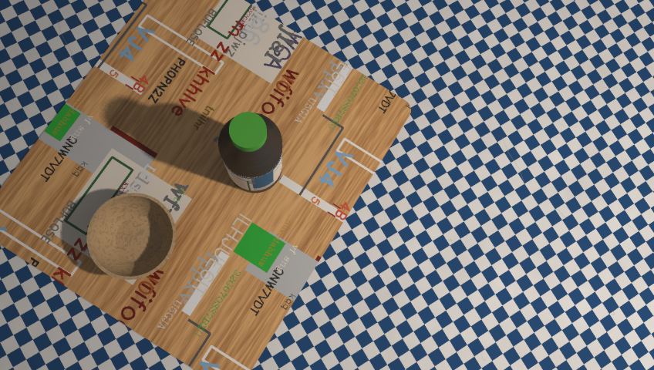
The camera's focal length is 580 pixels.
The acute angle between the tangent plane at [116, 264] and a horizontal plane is 61°.
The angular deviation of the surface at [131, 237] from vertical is 90°.
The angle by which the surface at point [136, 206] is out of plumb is 32°.
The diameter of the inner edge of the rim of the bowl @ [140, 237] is 76mm.
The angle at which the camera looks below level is 79°.
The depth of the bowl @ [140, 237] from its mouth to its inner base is 30mm.
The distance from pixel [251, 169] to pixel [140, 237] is 159mm.
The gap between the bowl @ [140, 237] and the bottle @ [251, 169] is 67mm.
